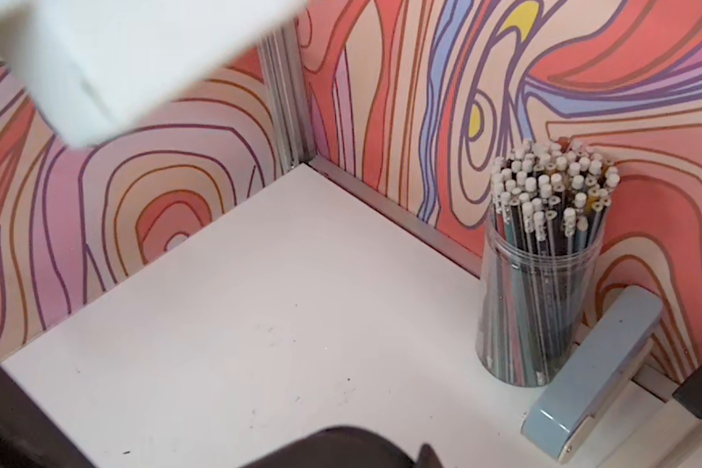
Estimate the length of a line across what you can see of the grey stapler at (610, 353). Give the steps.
True span ≈ 15.3 cm
Endpoints: (538, 447), (654, 296)
Apparent span = √((654 - 538)² + (447 - 296)²) = 190 px
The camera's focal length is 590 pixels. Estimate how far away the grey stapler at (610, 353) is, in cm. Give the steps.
Distance = focal length · true span / apparent span = 590 · 15.3 / 190 = 47.5 cm
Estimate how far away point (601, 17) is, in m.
0.419
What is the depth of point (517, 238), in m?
0.414
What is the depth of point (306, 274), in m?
0.627
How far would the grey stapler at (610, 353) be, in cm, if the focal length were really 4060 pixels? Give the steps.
Distance = focal length · true span / apparent span = 4060 · 15.3 / 190 = 326.9 cm
